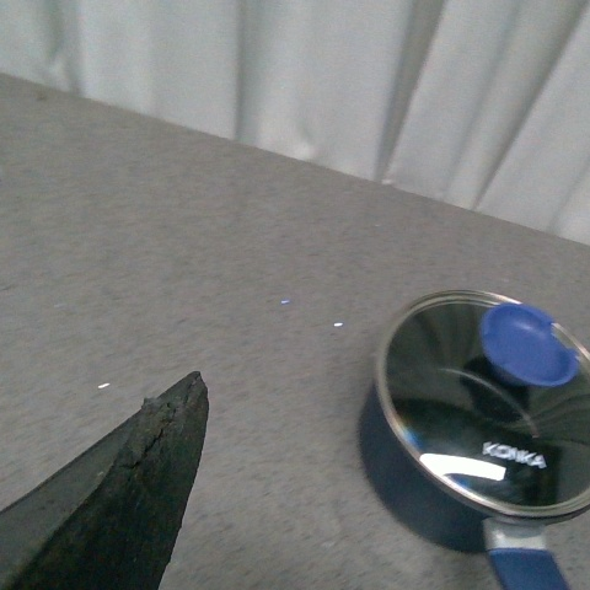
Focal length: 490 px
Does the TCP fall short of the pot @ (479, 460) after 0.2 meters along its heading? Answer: no
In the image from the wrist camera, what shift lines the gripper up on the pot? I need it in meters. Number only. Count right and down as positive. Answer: [0.056, 0.147]
